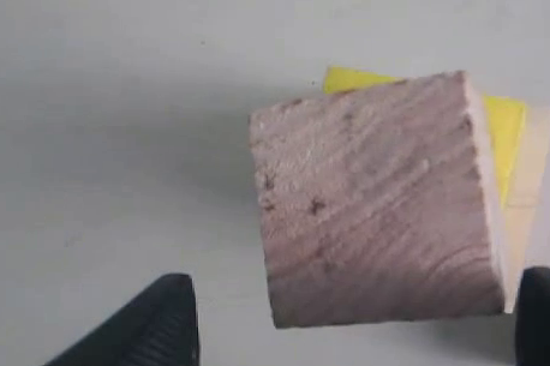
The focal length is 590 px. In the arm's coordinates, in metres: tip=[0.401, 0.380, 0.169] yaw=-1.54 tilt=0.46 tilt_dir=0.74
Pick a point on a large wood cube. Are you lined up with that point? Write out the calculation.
Large wood cube: pixel (382, 226)
Where the gripper would land: (357, 315)
Offset right in the picture ≈ 0.005 m
Offset up in the picture ≈ 0.018 m
Picture right, in the arm's axes = (cos(yaw), sin(yaw)) = (cos(-1.54), sin(-1.54)) = (0.031, -1.000)
Picture up, in the arm's axes = (-sin(yaw), cos(yaw)) = (1.000, 0.031)
Move = offset right · picture right + offset up · picture up = 0.005 · (0.031, -1.000) + 0.018 · (1.000, 0.031) = (0.018, -0.004) m
New position = tip + move = (0.401, 0.380) + (0.018, -0.004) = (0.419, 0.376) m
Distance to move = √(0.018² + (-0.004)²) = 0.018 m
Lined up (within 0.02 m)? 0.018 < 0.02, so yes
